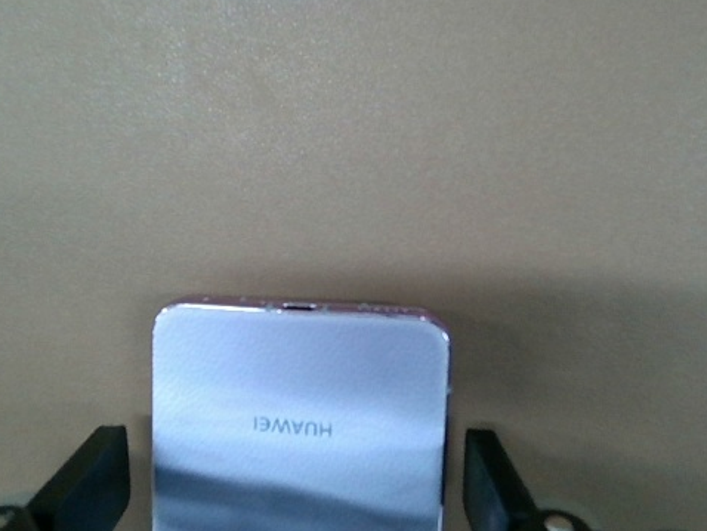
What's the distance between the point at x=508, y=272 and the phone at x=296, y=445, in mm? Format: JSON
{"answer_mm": 70}
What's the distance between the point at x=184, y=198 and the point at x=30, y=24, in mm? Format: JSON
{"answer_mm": 63}
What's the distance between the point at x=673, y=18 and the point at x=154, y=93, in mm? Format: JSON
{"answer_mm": 137}
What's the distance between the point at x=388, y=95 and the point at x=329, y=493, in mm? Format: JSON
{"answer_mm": 102}
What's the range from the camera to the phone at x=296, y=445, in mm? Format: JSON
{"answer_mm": 143}
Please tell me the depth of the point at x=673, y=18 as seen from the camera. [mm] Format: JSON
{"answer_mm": 144}
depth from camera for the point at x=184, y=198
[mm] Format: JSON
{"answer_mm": 153}
